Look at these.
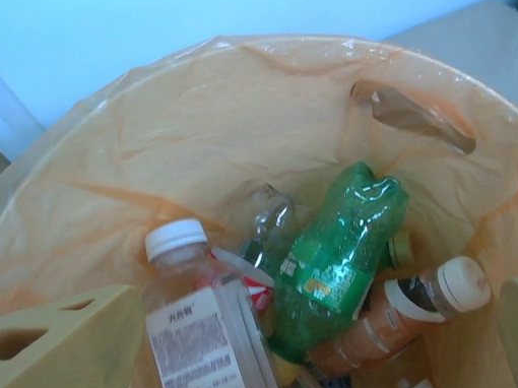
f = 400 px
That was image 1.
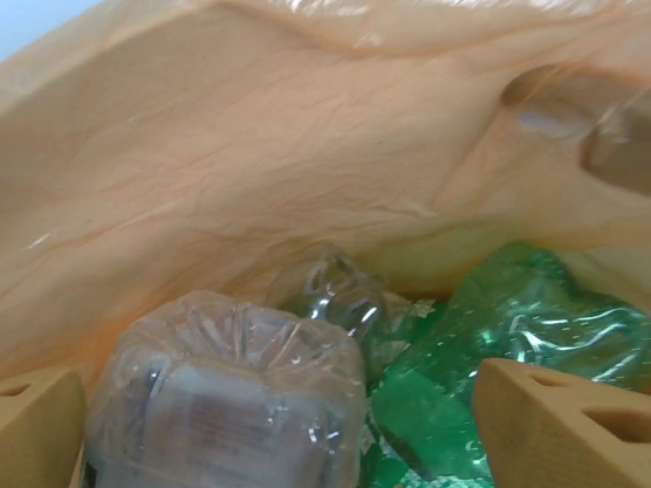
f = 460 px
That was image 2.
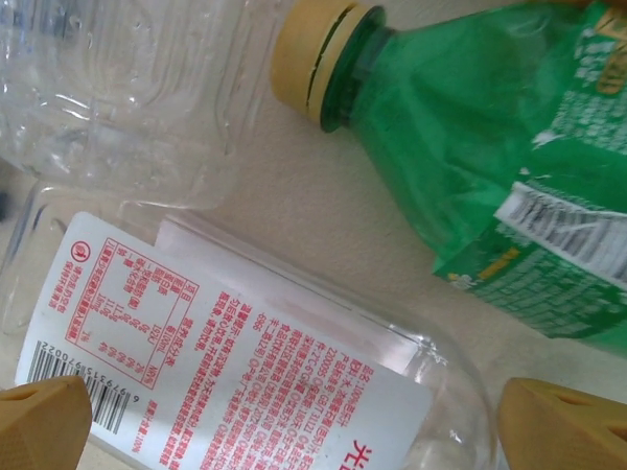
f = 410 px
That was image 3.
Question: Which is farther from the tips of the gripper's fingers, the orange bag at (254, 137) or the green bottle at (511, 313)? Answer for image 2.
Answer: green bottle

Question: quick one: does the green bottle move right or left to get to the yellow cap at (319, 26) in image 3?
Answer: left

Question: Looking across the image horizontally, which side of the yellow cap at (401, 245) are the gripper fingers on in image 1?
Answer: left

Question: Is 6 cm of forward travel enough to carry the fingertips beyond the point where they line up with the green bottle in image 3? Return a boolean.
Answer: True

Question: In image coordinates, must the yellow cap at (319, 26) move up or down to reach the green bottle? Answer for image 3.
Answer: down

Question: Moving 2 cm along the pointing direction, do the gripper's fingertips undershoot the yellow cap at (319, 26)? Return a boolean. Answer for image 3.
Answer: True

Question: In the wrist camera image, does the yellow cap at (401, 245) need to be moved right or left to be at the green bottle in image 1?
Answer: left

